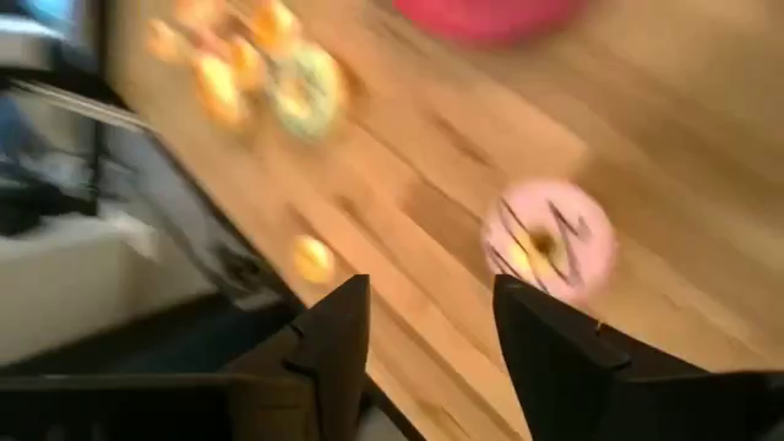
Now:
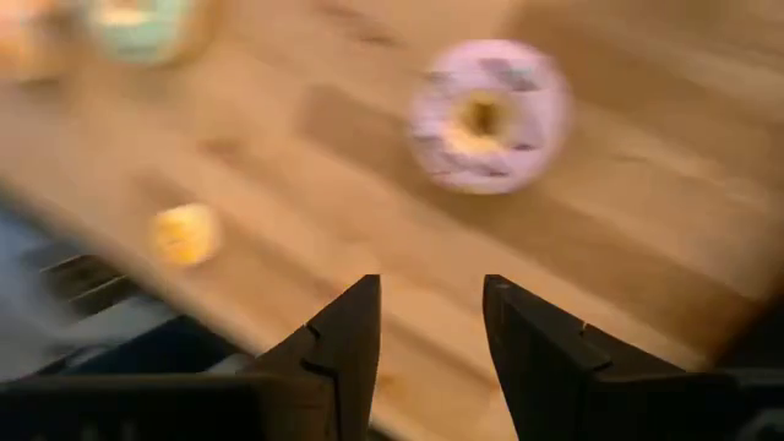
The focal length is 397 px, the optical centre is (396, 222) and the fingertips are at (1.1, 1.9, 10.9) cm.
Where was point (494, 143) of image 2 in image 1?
[546, 266]
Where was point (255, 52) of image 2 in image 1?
[382, 142]
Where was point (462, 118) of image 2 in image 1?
[524, 239]
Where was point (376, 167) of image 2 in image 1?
[455, 251]
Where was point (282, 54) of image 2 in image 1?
[401, 148]
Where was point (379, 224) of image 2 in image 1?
[452, 295]
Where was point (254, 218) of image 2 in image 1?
[359, 262]
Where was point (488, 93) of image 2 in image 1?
[548, 226]
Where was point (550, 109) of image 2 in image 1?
[597, 253]
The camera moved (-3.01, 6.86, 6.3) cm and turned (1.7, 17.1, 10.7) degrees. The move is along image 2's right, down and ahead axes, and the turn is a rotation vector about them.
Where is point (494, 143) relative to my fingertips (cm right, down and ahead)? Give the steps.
In image 1: (546, 266)
Lens distortion: small
Without the rotation = (546, 266) rotated by (-1.7, -17.1, -10.7) degrees = (428, 258)
Shift in y = 258 − 143 = 115 px
Pixels from centre = 258 − 222 = 36 px
Depth = (focal length × move down − pixels from centre × move ahead) ÷ shift = (397 × 6.86 − 36 × 6.3) ÷ 115 = (2723.42 − 226.8) ÷ 115 = 2496.62 ÷ 115 = 21.7 cm
Right of the camera = (x − centre x) × depth ÷ focal length = (494 − 396) × 21.7 ÷ 397 = 5.4 cm
Down from the camera = (y − centre y) × depth ÷ focal length = (143 − 222) × 21.7 ÷ 397 = -4.3 cm
From the fingertips = (right, down, depth) − fingertips = (5.4, -4.3, 21.7) − (1.1, 1.9, 10.9) = (4.3, -6.2, 10.8) cm
Between the fingers? no
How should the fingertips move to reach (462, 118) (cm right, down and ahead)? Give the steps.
In image 1: (524, 239)
Lens distortion: small
Without the rotation = (524, 239) rotated by (-1.7, -17.1, -10.7) degrees = (404, 238)
Shift in y = 238 − 118 = 120 px
Pixels from centre = 238 − 222 = 16 px
Depth = (focal length × move down − pixels from centre × move ahead) ÷ shift = (397 × 6.86 − 16 × 6.3) ÷ 120 = (2723.42 − 100.8) ÷ 120 = 2622.62 ÷ 120 = 21.9 cm
Right of the camera = (x − centre x) × depth ÷ focal length = (462 − 396) × 21.9 ÷ 397 = 3.6 cm
Down from the camera = (y − centre y) × depth ÷ focal length = (118 − 222) × 21.9 ÷ 397 = -5.7 cm
From the fingertips = (right, down, depth) − fingertips = (3.6, -5.7, 21.9) − (1.1, 1.9, 10.9) = (2.5, -7.6, 11.0) cm
Between the fingers? no
